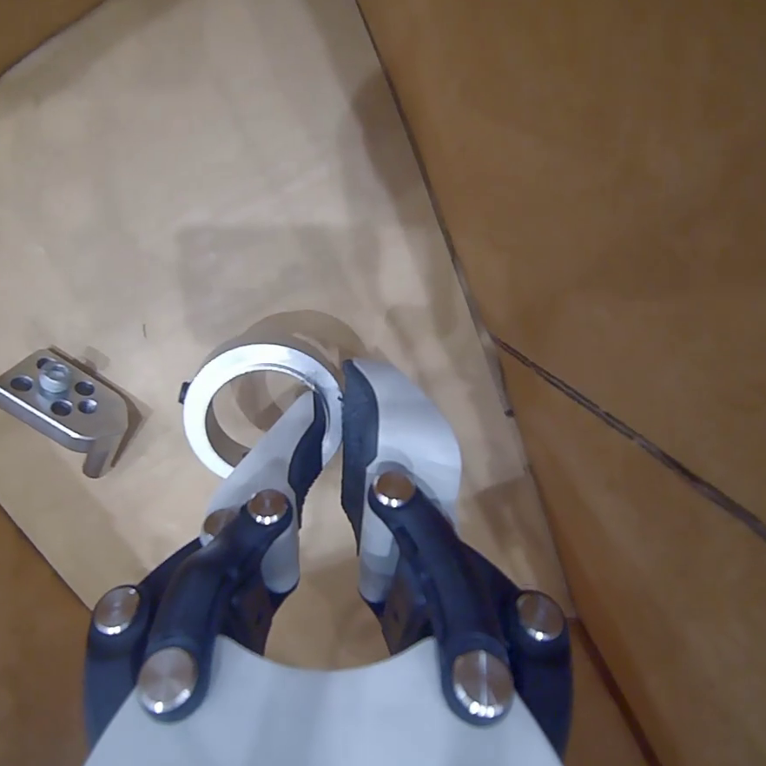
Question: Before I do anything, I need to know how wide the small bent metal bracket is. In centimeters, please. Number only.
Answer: 2.6

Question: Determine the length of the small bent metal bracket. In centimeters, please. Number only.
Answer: 4.4

